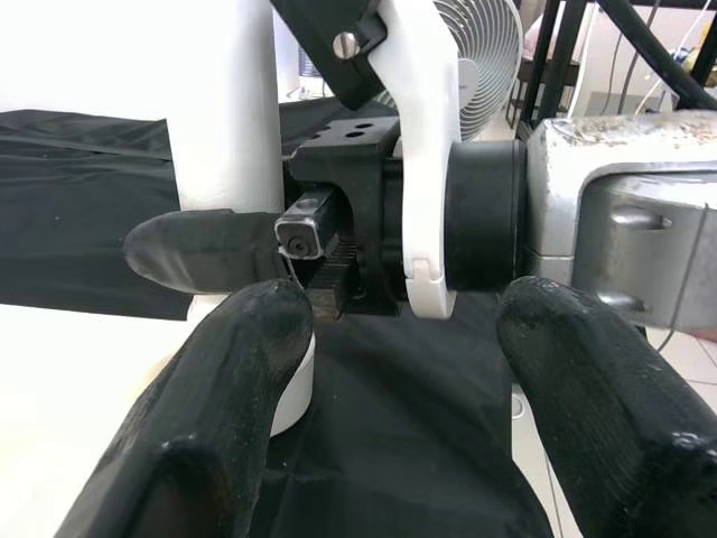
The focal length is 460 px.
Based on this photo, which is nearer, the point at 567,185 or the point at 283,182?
the point at 567,185

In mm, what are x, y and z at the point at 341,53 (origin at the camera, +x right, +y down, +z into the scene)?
(-5, -49, 103)

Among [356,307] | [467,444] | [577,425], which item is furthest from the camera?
[467,444]

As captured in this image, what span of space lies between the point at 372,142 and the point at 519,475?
16.7 centimetres

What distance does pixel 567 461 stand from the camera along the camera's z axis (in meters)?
0.071

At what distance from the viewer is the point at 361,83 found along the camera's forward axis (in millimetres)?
113

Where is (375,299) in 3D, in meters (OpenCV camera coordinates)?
(0.004, 0.009, 0.131)

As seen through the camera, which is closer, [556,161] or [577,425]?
[577,425]

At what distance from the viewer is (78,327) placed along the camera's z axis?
10.09 inches

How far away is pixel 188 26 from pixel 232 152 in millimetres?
36

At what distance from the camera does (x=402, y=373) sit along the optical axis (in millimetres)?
256

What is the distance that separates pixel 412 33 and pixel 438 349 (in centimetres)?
20.4

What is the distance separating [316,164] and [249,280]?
0.041m

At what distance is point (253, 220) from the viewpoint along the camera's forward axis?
13.5 centimetres

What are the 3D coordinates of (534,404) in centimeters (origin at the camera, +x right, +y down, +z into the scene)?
(3.2, 2.5, 8.4)

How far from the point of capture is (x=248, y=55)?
0.434 feet

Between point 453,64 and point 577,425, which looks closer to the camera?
point 577,425

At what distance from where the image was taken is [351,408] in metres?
0.234

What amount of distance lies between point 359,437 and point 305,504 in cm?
4.1

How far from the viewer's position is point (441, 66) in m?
0.109

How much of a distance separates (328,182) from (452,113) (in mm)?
39

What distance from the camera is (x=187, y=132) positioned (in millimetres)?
139

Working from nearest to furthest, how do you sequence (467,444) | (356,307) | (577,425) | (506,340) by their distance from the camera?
(577,425) < (506,340) < (356,307) < (467,444)
